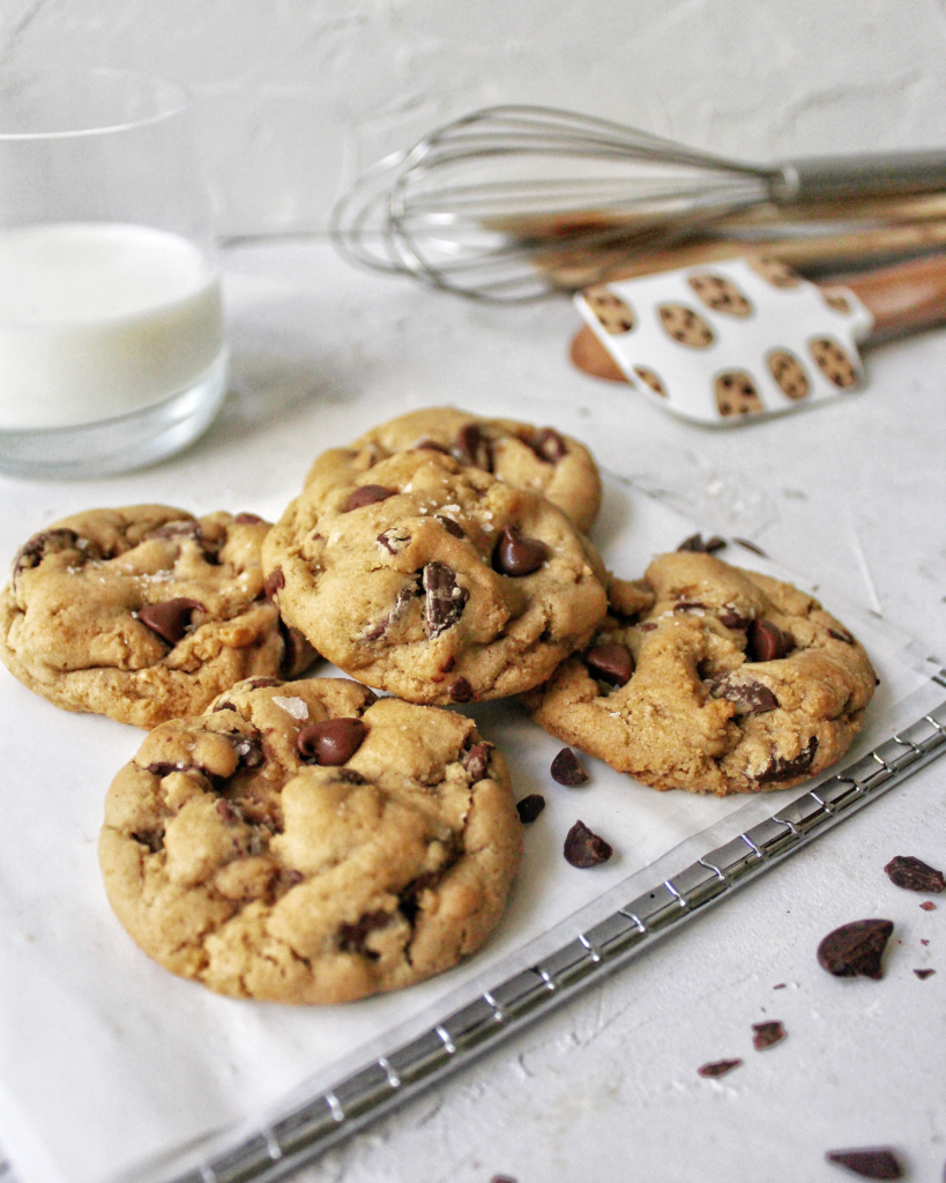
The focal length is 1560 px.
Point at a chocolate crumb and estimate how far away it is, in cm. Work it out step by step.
Pixel: (868, 1162)
Edge pixels: (825, 1154), (901, 1168)
Span in pixels = √((901 - 825)² + (1168 - 1154)²) = 77 px
Physical span ≈ 1.3 cm
Distance = focal length · physical span / span in pixels = 1560 · 1.3 / 77 = 26.3 cm
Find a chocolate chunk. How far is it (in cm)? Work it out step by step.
Pixel: (856, 949)
Edge pixels: (818, 965), (893, 930)
Span in pixels = √((893 - 818)² + (965 - 930)²) = 83 px
Physical span ≈ 1.6 cm
Distance = focal length · physical span / span in pixels = 1560 · 1.6 / 83 = 30.1 cm
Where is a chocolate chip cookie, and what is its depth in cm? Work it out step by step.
Pixel: (308, 841)
Edge pixels: (99, 852), (518, 831)
Span in pixels = √((518 - 99)² + (852 - 831)²) = 420 px
Physical span ≈ 7.8 cm
Distance = focal length · physical span / span in pixels = 1560 · 7.8 / 420 = 29.0 cm
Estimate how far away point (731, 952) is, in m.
0.30
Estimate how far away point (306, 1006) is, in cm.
28.1
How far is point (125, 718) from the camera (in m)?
0.33
